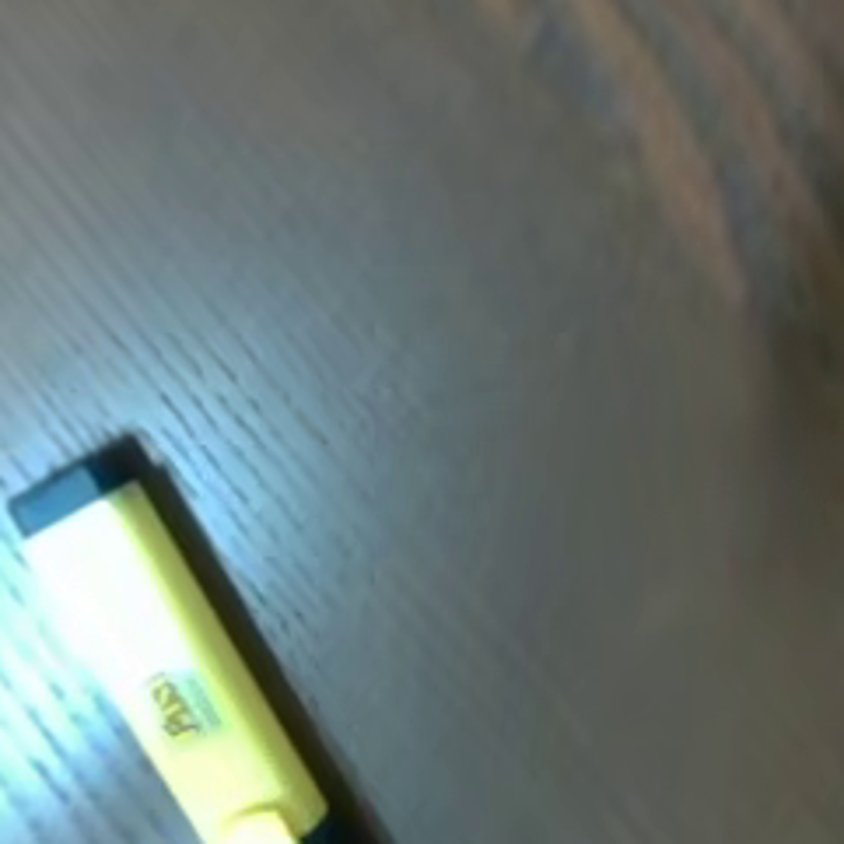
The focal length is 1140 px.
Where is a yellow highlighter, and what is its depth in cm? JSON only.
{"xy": [138, 618], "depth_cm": 21.1}
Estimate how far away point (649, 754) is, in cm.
22.0
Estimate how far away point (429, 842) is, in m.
0.23
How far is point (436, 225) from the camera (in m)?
0.20
